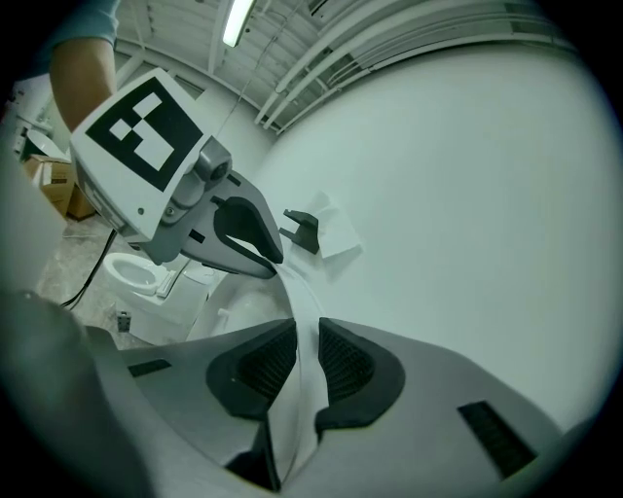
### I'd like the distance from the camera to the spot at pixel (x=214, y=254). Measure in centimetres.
around 10.7 centimetres

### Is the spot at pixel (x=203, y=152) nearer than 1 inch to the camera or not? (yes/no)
no

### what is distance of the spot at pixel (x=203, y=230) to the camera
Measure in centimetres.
around 10.1 centimetres

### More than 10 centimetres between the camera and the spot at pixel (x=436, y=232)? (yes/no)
yes

